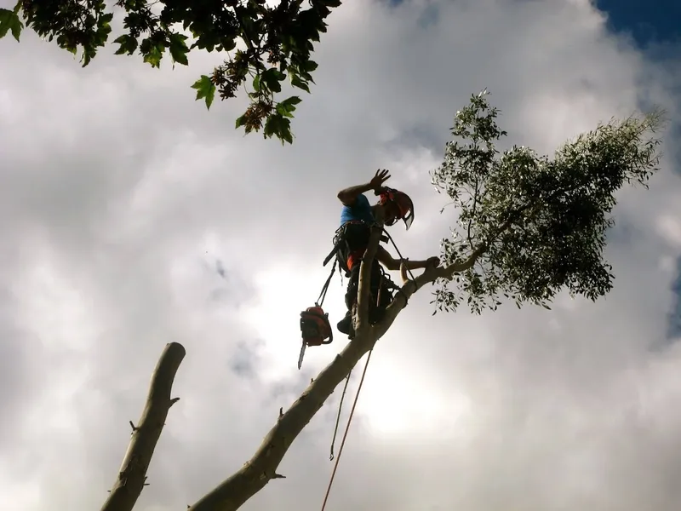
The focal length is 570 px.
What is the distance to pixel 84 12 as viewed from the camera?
4117 millimetres

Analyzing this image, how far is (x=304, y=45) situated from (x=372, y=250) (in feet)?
7.58

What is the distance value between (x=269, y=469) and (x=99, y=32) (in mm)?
3365

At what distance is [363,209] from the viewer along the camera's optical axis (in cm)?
673

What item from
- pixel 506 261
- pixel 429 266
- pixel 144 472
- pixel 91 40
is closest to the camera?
pixel 144 472

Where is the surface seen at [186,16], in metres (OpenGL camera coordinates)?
(-0.99, 1.55, -3.68)

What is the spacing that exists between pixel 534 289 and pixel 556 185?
195cm

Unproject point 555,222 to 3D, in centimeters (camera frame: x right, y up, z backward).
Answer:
(383, 58, -1013)

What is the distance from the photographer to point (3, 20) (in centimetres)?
372

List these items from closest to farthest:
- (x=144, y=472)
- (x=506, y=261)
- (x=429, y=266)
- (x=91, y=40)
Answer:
1. (x=144, y=472)
2. (x=91, y=40)
3. (x=429, y=266)
4. (x=506, y=261)

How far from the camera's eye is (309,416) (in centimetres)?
407

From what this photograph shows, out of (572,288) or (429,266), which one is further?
(572,288)

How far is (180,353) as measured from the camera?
422 centimetres

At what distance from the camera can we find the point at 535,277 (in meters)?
10.2

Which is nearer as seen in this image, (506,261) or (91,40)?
(91,40)

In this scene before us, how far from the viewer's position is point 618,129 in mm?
11141

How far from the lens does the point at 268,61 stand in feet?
13.3

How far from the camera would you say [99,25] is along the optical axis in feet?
13.8

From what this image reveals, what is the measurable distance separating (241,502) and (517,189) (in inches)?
329

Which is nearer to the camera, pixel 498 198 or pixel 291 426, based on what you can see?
pixel 291 426

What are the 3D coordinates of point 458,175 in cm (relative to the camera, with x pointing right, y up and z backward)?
(227, 153, -1095)

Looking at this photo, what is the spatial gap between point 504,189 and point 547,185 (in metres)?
0.76

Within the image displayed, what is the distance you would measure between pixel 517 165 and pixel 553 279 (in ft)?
7.18
